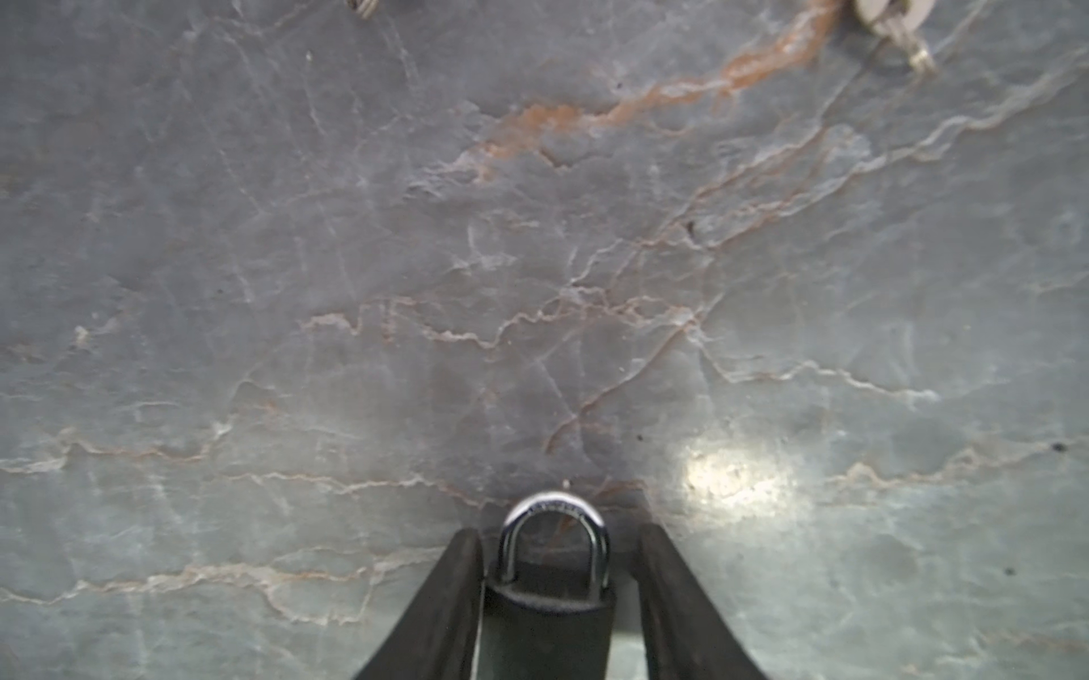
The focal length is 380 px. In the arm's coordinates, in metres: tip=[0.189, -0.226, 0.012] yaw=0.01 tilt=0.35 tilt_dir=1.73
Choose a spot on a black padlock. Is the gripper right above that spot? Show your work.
Black padlock: pixel (545, 624)
Spot straight below the gripper: (549, 542)
Error right in the picture ≈ 0.000 m
Error up in the picture ≈ -0.011 m
Picture right, in the arm's axes = (cos(yaw), sin(yaw)) = (cos(0.01), sin(0.01)) = (1.000, 0.010)
Picture up, in the arm's axes = (-sin(yaw), cos(yaw)) = (-0.010, 1.000)
Move = error right × picture right + error up × picture up = 0.000 × (1.000, 0.010) + (-0.011) × (-0.010, 1.000) = (0.000, -0.011) m
Goal = tip + move = (0.189, -0.226) + (0.000, -0.011) = (0.189, -0.237) m
Distance to move = √(0.000² + (-0.011)²) = 0.011 m
Lined up (within 0.02 m)? 0.011 < 0.02, so yes
